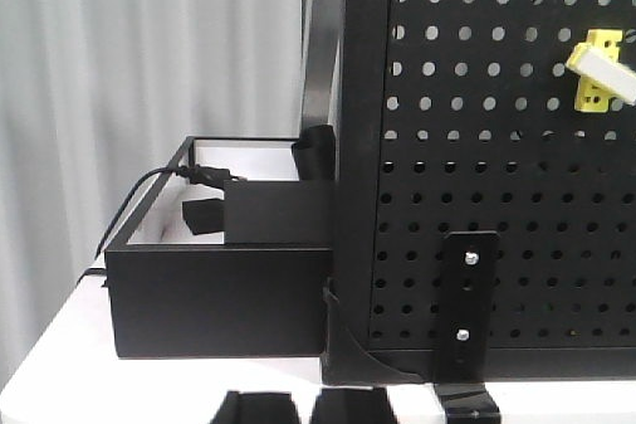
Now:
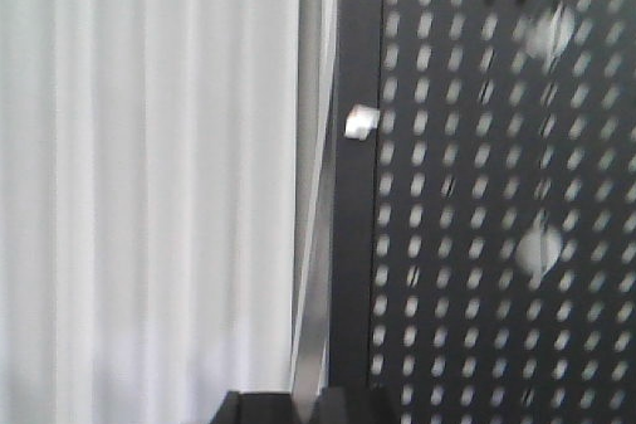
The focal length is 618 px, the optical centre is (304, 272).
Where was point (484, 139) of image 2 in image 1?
out of view
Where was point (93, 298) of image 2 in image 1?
[83, 26]
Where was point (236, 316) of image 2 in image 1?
[240, 48]
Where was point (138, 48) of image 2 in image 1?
out of view
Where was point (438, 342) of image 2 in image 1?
out of view
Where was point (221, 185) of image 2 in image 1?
out of view
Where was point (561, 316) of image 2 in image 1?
out of view
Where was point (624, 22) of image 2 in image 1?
out of view
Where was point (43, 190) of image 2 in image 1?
out of view
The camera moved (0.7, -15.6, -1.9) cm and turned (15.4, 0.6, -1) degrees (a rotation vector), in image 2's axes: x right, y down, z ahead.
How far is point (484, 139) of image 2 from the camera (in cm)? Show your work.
In image 1: out of view, so can't triangulate
Estimated depth ≈ 31.6 cm
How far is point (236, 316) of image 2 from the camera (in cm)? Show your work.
In image 1: (240, 48)
Lens distortion: small
With the camera's turn undone = (240, 48) rotated by (-15.4, -0.6, 1) degrees = (240, 222)
Disparity in y = 222 - 316 = -94 px
Pixels from centre = 222 - 272 = -50 px
Depth = (focal length × move down - pixels from centre × move ahead) / disparity = (618 × (-15.6) - (-50) × (-1.9)) / (-94) = (-9640.8 - 95) / (-94) = -9735.8 / (-94) = 103.6 cm
